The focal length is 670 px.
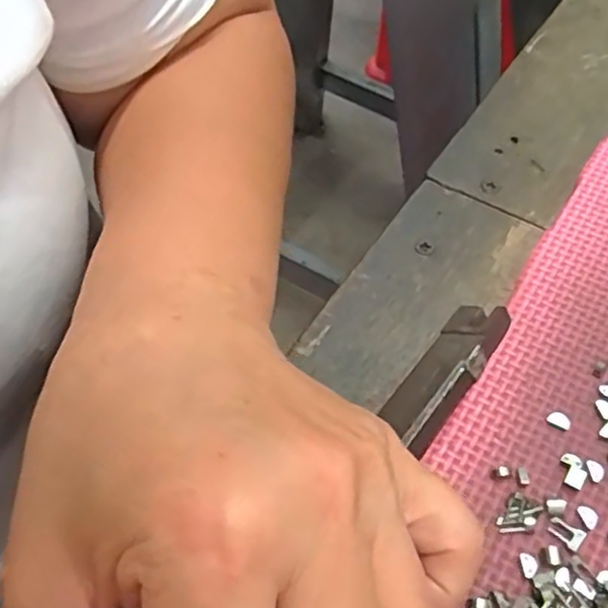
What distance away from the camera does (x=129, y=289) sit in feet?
0.581

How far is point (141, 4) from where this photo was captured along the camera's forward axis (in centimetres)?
24.9

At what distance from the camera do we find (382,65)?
54.60 inches

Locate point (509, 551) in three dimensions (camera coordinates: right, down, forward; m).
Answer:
(0.060, 0.072, 0.182)

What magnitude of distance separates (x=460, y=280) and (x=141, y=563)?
0.572 feet

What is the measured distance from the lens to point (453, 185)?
0.288 meters

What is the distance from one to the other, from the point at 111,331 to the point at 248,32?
182 millimetres

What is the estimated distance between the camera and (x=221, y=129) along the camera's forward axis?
0.250 m

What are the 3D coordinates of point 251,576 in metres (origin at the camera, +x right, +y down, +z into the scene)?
(-0.009, 0.048, 0.117)

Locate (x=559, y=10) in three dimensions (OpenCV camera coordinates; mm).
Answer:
(137, -155, 349)

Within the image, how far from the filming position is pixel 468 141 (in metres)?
0.301

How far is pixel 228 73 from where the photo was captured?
28.0 cm

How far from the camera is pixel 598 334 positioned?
22.1 cm

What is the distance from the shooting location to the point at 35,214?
0.219m
